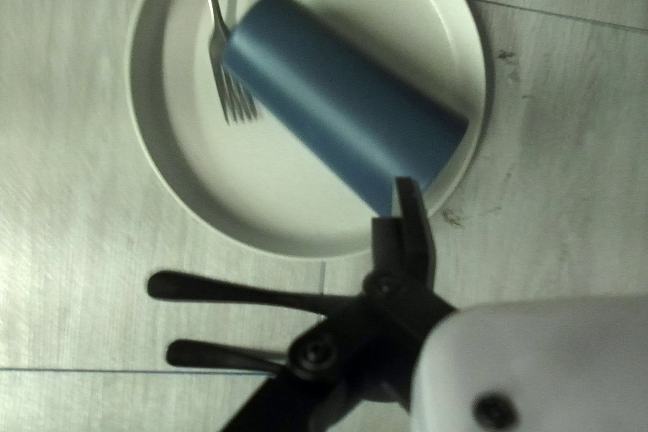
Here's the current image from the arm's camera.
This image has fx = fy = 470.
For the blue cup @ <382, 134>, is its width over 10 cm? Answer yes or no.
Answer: No.
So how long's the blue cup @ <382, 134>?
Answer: 14.9 cm.
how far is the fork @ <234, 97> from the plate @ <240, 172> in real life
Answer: 5.5 cm.
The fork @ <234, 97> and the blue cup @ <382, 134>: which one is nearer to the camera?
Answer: The blue cup.
